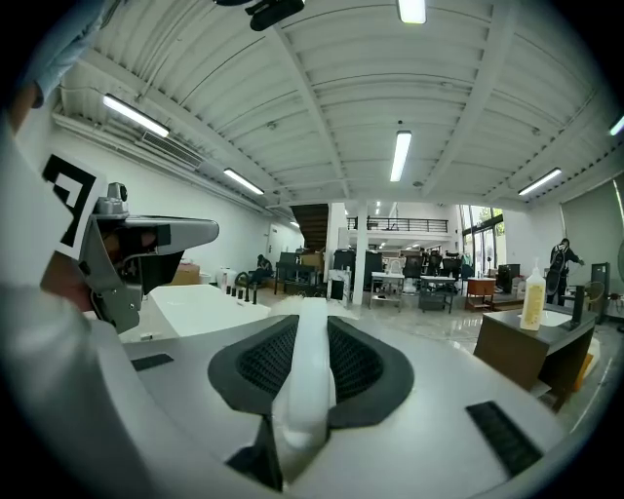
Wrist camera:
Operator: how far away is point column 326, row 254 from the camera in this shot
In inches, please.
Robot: About 169.0 inches.
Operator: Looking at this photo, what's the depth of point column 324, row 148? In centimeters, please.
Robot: About 236.3 centimeters.
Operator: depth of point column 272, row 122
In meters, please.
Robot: About 1.796 meters.
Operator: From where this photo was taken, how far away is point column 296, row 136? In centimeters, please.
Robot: About 211.8 centimeters.
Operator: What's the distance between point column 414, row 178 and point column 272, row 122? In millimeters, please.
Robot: About 3073 millimeters.
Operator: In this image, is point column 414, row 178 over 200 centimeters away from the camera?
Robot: Yes.
